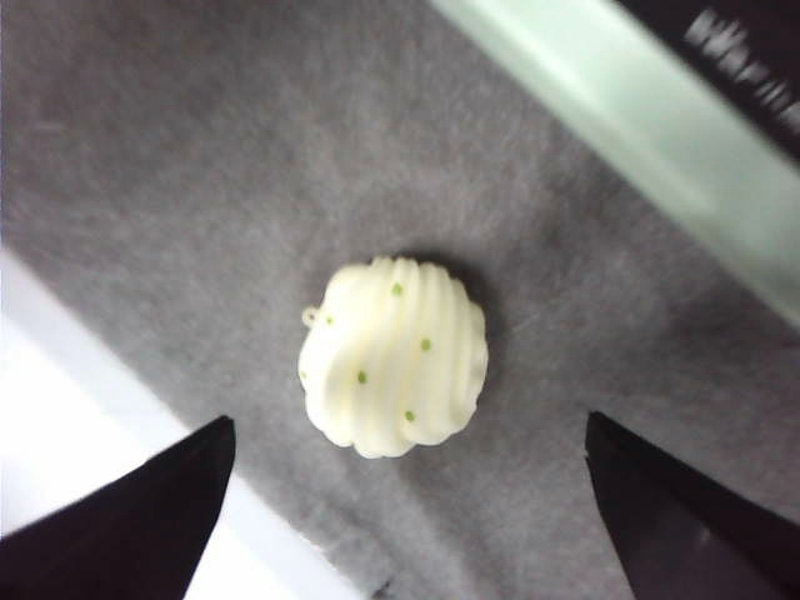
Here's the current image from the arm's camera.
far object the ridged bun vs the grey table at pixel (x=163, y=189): The grey table
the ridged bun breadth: 53 mm
